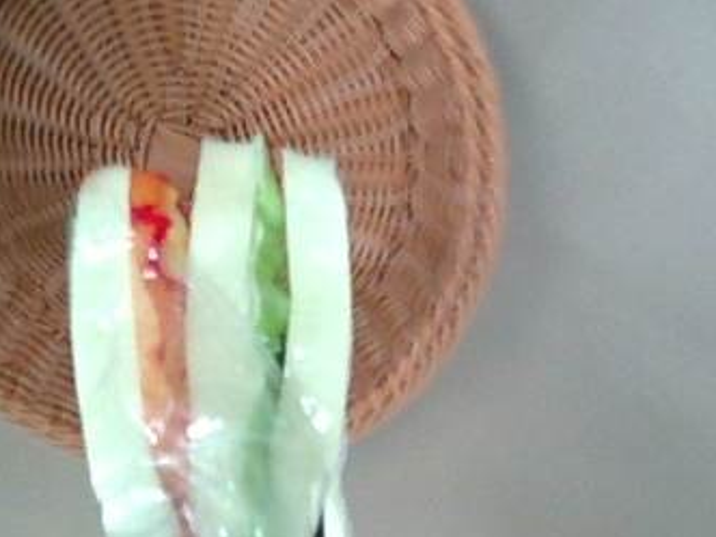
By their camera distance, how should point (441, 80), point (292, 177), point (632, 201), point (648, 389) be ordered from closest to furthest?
point (292, 177) < point (441, 80) < point (632, 201) < point (648, 389)

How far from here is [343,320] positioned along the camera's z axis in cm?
13.9

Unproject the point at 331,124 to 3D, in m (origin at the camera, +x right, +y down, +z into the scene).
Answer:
(-0.012, -0.064, 0.369)

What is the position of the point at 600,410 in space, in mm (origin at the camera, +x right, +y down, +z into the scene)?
(122, 71, 428)

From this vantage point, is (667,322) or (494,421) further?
(494,421)

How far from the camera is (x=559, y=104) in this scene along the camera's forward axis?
0.371 meters

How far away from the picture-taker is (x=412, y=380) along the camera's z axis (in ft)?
1.220

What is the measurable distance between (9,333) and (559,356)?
10.61 inches

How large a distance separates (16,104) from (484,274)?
227mm

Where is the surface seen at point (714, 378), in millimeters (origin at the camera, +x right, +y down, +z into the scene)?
(174, 53, 415)

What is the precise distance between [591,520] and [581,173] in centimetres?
19.1

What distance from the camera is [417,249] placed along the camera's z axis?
0.377 meters

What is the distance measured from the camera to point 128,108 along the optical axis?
37.7cm

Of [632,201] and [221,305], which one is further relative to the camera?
[632,201]

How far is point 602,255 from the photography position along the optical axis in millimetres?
396

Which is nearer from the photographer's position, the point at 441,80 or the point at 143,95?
the point at 441,80

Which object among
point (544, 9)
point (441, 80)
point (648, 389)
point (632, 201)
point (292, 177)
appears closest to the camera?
point (292, 177)

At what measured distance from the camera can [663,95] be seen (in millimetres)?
366

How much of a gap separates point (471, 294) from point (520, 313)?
0.218 ft

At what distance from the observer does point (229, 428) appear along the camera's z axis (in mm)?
127

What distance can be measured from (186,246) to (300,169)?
0.99 inches

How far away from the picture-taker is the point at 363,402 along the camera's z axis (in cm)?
37.8

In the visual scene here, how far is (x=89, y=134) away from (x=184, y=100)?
0.049 meters
